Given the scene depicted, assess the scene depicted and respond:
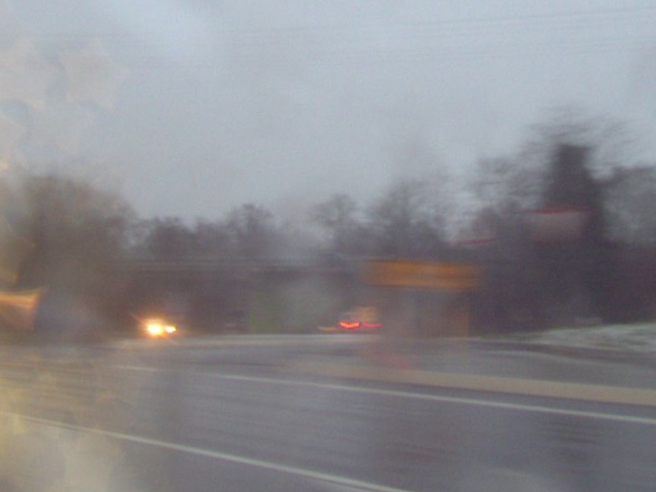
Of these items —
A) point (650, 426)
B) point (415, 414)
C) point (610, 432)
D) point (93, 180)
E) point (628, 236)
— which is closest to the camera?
point (610, 432)

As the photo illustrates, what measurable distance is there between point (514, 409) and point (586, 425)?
970mm

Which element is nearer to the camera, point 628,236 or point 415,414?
point 415,414

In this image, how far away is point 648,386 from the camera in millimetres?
10419

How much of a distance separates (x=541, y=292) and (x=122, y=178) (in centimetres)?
3111

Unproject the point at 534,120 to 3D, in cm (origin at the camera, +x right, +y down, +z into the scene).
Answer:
(363, -212, 1577)

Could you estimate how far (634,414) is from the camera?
34.3 ft

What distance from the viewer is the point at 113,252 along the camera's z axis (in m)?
46.2

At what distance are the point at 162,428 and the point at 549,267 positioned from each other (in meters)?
10.8

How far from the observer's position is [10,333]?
3704 cm

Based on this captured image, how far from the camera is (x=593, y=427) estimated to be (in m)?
9.56

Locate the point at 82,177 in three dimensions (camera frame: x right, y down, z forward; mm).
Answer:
(-11566, -3121, 43545)

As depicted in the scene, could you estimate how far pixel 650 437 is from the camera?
352 inches

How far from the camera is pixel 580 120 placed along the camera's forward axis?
15605 millimetres

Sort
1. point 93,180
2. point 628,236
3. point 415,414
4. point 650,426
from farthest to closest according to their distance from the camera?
point 93,180
point 628,236
point 415,414
point 650,426

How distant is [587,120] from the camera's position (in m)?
15.6

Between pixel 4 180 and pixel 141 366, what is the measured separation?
48124 millimetres

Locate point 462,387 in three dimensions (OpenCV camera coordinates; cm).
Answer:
(184, 188, 1223)

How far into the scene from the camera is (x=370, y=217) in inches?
2897

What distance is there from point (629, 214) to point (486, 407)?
6.13 meters

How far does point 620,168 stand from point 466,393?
5.51 m

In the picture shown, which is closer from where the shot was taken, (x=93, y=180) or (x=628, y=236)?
(x=628, y=236)
